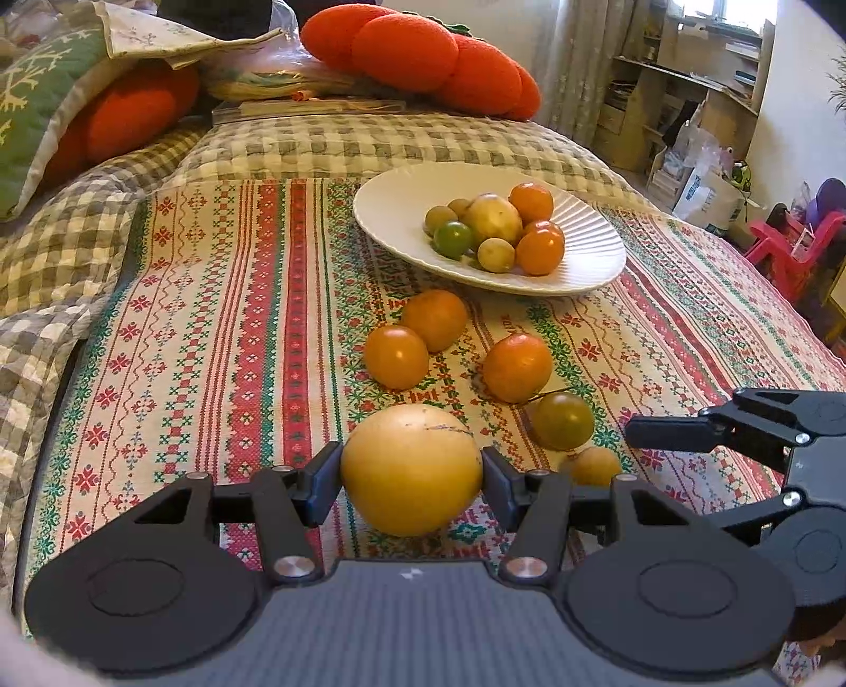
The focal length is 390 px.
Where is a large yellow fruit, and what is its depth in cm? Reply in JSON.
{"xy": [410, 463], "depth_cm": 12.3}
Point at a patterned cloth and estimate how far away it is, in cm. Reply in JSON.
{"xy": [221, 361], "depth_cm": 22.0}
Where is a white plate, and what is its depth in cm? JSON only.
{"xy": [392, 206], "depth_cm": 30.2}
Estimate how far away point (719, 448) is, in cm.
19.5
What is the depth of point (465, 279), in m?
0.22
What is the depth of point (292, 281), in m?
0.28
